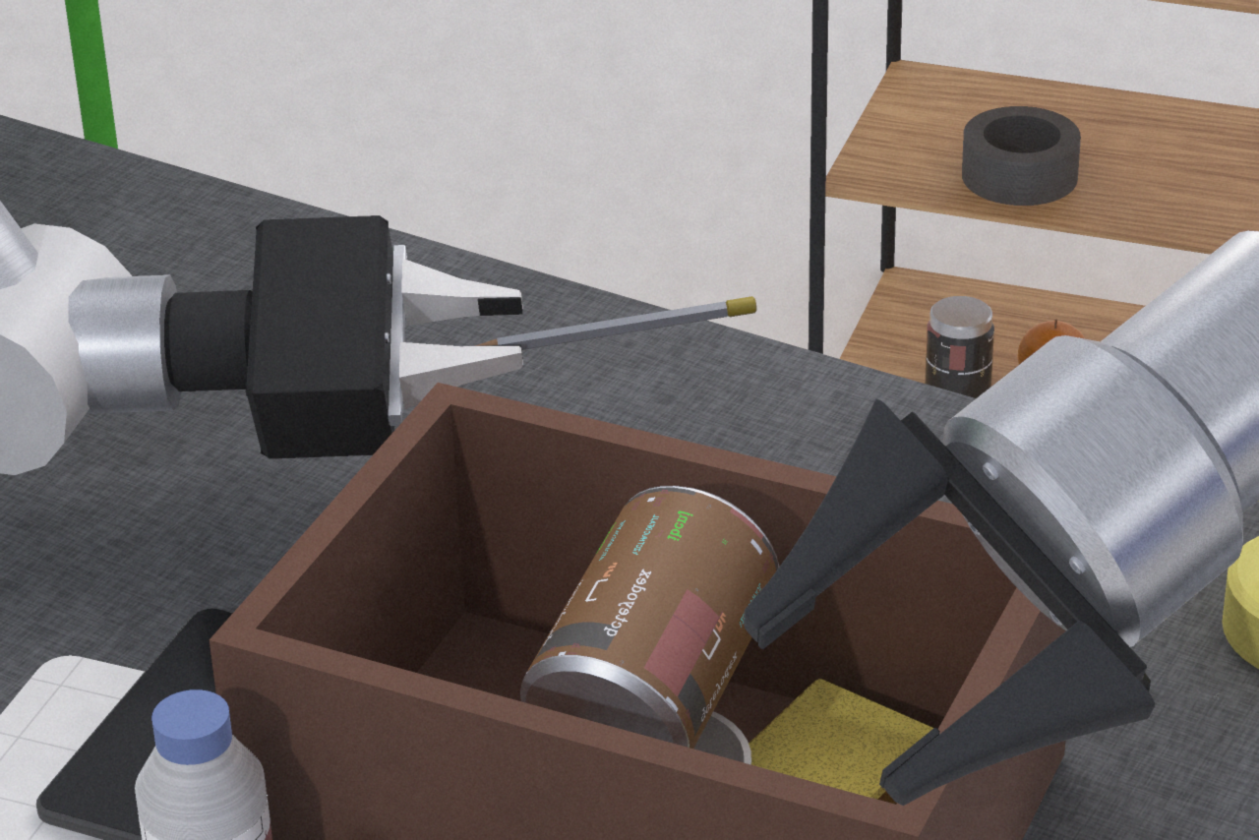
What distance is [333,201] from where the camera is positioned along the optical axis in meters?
3.527

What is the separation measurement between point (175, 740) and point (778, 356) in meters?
0.518

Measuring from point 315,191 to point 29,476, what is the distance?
204.8cm

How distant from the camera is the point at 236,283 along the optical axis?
1.668m

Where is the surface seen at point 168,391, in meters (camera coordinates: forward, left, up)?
(1.420, 0.216, 0.013)

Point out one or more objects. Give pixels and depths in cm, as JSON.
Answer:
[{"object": "bottle", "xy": [200, 775], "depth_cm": 118.1}, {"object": "pencil", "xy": [629, 324], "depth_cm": 142.5}]

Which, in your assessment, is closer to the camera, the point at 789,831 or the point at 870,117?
the point at 789,831

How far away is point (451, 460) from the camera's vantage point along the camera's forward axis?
4.469 feet

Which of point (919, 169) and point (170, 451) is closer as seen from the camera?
point (170, 451)

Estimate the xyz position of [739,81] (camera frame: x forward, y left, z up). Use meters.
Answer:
(3.746, -0.136, 0.419)

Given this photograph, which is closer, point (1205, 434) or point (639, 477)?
point (1205, 434)

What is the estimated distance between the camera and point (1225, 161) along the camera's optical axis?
9.936 ft

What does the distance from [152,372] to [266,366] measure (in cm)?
5.7

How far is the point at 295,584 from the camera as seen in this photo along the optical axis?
1243 millimetres

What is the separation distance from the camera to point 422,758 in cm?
119.8

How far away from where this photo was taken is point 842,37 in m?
3.834

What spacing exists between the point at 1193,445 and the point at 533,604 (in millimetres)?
637

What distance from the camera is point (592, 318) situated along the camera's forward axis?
5.351ft
